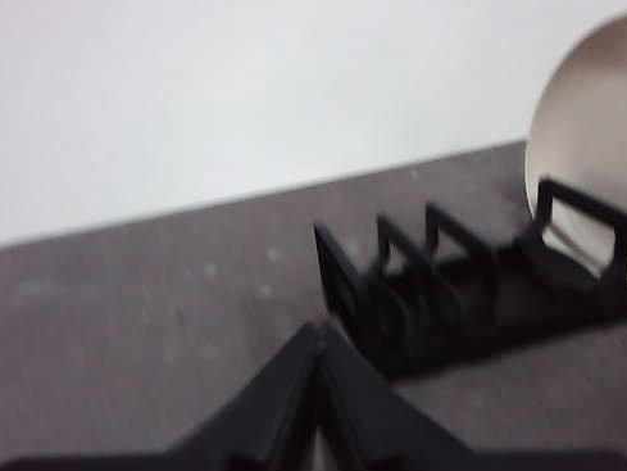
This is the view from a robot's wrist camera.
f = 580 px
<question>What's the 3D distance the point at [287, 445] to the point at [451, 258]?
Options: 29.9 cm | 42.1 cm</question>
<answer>42.1 cm</answer>
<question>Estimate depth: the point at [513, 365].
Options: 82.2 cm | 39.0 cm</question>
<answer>39.0 cm</answer>
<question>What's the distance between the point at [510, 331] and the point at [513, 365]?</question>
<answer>2.2 cm</answer>
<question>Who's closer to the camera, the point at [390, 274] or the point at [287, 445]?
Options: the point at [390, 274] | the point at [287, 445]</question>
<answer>the point at [287, 445]</answer>
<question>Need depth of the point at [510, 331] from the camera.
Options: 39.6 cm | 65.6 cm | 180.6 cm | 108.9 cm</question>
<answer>39.6 cm</answer>
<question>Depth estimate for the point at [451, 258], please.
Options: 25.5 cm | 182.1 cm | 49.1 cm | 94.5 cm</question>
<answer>49.1 cm</answer>
